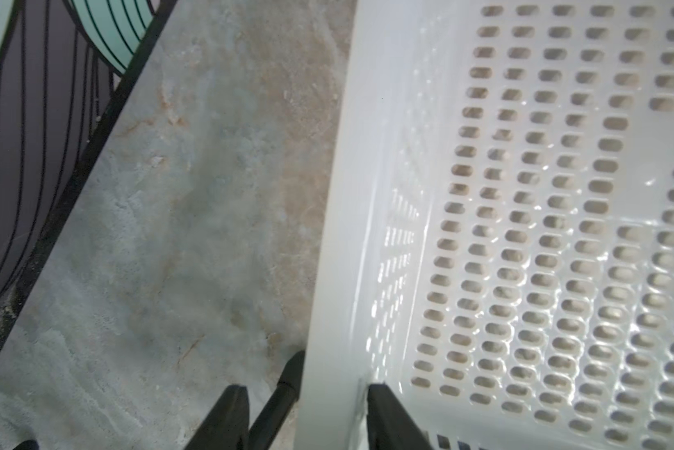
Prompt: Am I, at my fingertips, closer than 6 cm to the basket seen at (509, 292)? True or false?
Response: False.

